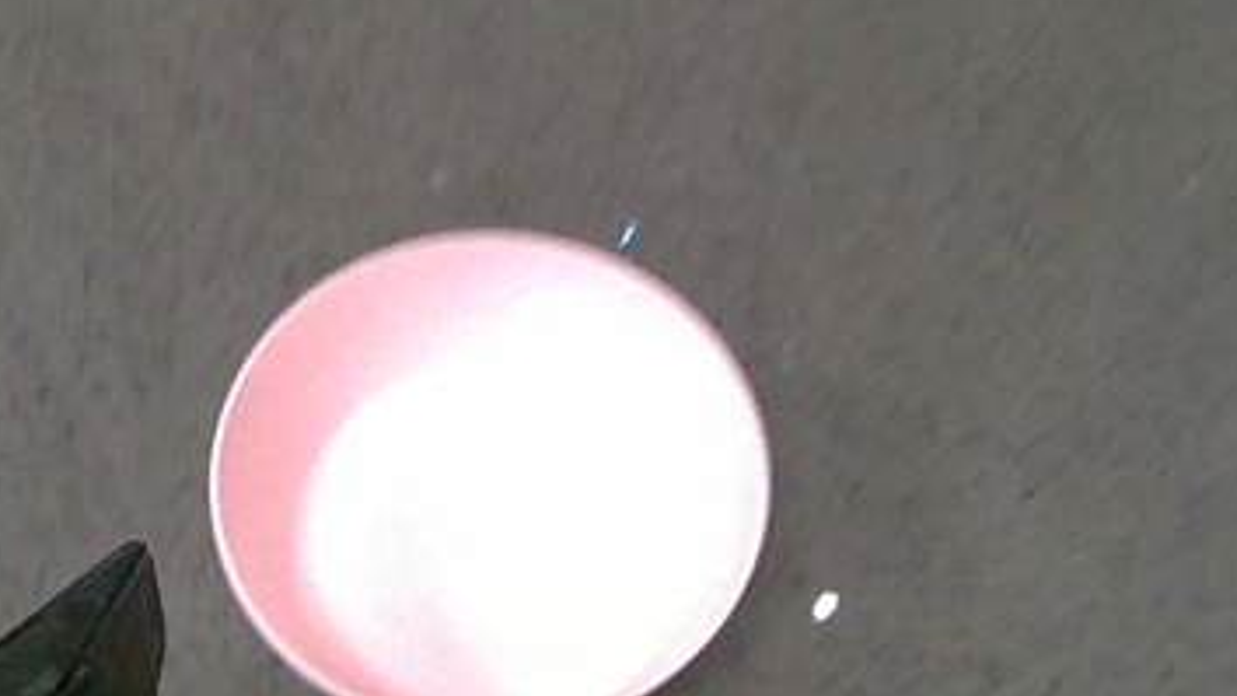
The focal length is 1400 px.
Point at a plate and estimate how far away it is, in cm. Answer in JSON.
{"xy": [490, 480], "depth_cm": 34.9}
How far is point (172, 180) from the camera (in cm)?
39.9
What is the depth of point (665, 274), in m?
0.392
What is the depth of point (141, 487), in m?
0.342
